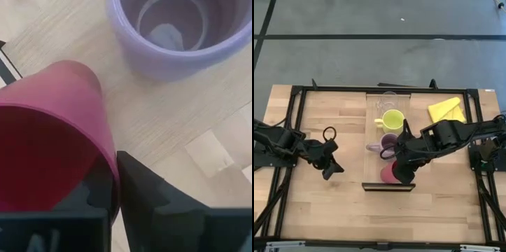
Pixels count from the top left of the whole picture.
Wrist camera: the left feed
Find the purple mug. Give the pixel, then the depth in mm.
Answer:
[189, 32], 224 mm

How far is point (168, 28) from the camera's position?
0.736 ft

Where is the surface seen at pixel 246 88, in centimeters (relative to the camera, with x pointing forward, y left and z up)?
(22.5, -10.9, 3.4)

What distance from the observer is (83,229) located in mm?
35

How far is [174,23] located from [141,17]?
0.032m

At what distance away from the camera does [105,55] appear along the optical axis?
0.755ft

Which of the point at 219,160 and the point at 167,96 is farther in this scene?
the point at 219,160

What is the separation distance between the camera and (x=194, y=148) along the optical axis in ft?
1.247

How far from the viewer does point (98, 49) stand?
230 mm

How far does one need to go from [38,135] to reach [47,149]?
1.2 centimetres

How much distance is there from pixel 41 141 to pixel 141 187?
0.107 m

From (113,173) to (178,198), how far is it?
0.025 meters

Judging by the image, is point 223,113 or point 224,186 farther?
point 224,186

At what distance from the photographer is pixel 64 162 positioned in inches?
6.08

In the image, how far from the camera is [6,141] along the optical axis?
133mm

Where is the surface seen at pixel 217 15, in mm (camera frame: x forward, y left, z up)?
(213, -79, 97)

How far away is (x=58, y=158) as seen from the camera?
156 mm

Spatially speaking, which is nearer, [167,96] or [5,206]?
[5,206]
